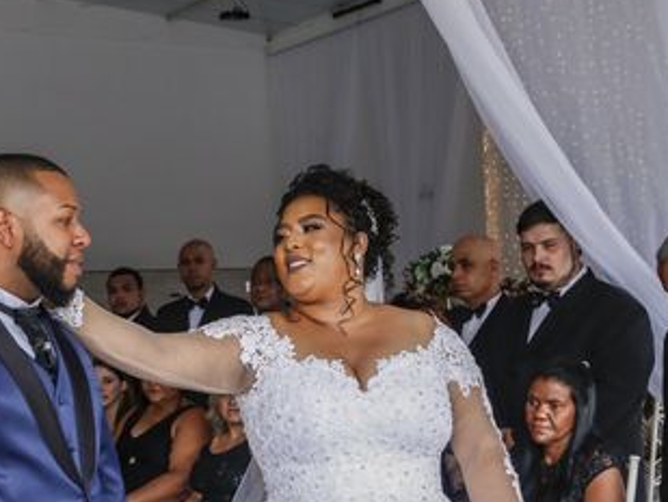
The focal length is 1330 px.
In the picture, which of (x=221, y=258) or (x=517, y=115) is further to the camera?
(x=221, y=258)

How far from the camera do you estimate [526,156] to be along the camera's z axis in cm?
401

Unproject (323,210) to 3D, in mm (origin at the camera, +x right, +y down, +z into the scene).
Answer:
(-24, -83, 2802)

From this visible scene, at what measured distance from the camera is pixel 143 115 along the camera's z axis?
16.2m

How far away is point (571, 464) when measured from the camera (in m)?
3.68

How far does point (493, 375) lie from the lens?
4.63 m

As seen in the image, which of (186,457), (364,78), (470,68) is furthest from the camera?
(364,78)

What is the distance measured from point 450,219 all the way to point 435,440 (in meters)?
10.3

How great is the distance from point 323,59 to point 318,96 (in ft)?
1.38

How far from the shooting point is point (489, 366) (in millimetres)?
4670

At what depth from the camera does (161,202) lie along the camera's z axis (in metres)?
16.1

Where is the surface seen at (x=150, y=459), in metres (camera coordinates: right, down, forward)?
(-0.68, 0.77, 4.86)

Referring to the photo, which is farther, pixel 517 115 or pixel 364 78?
pixel 364 78

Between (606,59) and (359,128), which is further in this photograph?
(359,128)

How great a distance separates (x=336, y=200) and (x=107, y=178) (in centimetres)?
1334

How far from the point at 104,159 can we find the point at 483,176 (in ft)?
16.8

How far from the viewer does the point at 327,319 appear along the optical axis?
2.89 meters

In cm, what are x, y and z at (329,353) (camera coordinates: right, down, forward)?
(-1, 22, 283)

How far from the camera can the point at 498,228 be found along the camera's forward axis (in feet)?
41.5

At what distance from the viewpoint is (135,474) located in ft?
16.1

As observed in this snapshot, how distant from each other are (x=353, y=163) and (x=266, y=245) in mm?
2444

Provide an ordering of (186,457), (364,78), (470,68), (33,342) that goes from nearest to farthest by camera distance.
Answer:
(33,342), (470,68), (186,457), (364,78)

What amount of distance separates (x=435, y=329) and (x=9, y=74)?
13.3 metres
